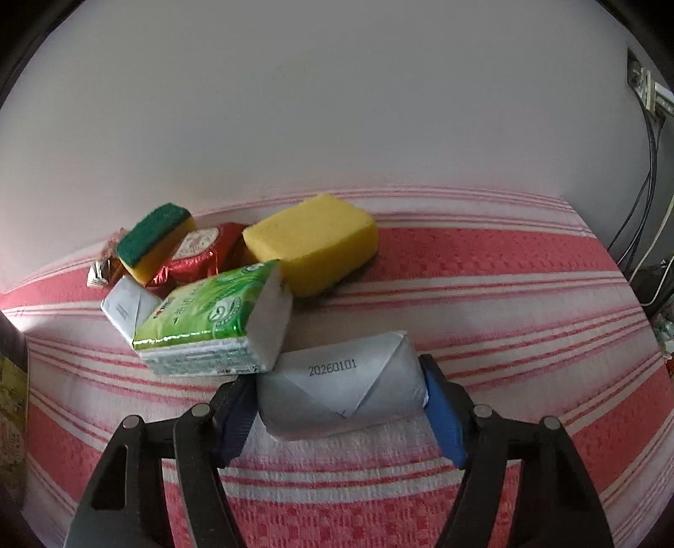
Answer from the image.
How far is the white tissue pack at (341,392) located from the point at (296,124)?
a: 28.2 cm
b: 19.4 cm
Answer: b
how far away is the white tissue pack at (341,392) from the camera in this shot
a: 14.2 cm
b: 9.3 cm
c: 6.1 cm
d: 4.0 cm
Answer: b
Which object lies further away from the lens, the point at (296,124) or the point at (282,255)?
a: the point at (282,255)
b: the point at (296,124)
Answer: b
